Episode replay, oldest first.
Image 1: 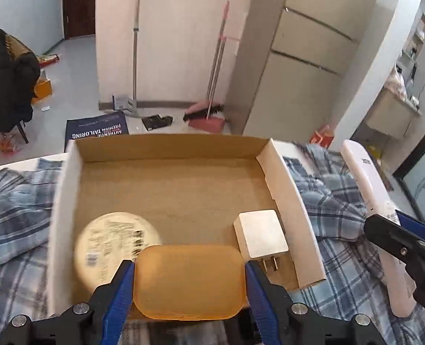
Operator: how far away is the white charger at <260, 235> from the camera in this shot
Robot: 21.4 centimetres
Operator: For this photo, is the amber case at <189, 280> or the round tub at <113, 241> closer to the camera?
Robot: the amber case
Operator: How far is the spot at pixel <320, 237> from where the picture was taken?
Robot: 25.7 centimetres
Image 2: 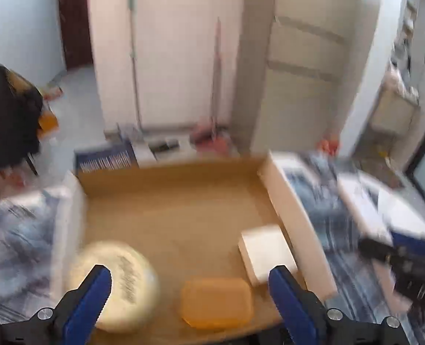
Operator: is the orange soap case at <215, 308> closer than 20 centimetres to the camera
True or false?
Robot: true
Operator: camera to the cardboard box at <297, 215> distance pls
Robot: 22.2 centimetres
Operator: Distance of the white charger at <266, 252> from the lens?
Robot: 19.9 centimetres
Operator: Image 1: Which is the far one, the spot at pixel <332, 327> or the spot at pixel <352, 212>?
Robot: the spot at pixel <352, 212>
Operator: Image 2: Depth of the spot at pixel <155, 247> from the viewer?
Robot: 20.8 centimetres
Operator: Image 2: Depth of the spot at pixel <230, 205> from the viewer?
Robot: 25.7 centimetres
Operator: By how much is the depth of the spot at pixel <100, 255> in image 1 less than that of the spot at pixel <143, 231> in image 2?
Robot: 7.8 centimetres
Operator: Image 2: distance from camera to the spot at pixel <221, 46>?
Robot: 132.4 centimetres
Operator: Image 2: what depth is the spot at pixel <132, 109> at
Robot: 148.8 centimetres
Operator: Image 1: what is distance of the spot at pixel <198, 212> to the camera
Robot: 23.6 centimetres
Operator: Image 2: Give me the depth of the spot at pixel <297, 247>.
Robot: 21.9 centimetres
